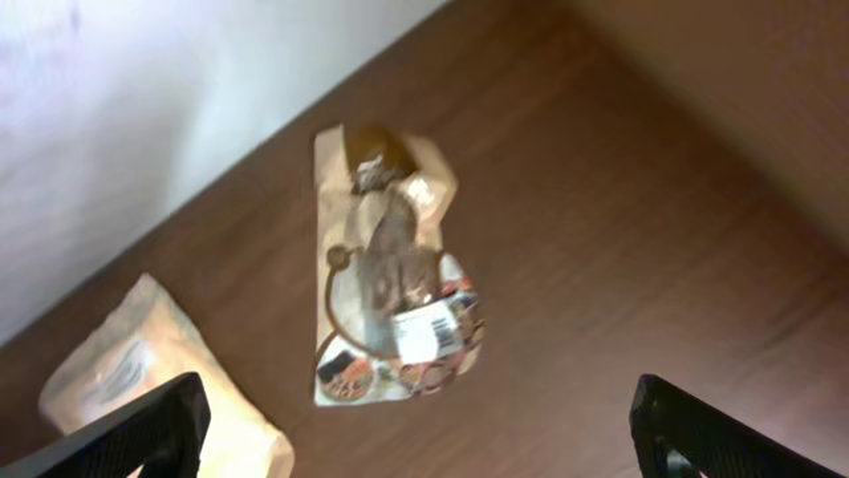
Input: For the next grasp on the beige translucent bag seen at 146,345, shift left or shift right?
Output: left
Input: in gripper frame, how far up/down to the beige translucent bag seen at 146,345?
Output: 0.165 m down
